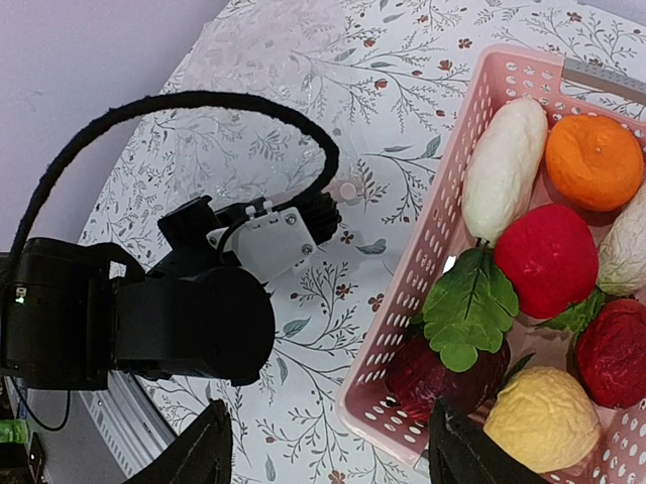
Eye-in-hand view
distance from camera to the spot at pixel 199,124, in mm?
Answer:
It's about 472 millimeters away.
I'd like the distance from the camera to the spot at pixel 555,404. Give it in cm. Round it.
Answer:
Approximately 15 centimeters.
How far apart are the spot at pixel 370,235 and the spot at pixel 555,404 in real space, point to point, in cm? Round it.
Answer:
About 21 centimeters.
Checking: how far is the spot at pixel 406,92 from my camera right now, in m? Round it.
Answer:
Estimated at 0.33 meters.
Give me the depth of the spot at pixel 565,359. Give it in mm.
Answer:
About 207 millimeters.
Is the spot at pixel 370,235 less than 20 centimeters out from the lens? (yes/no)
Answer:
No.
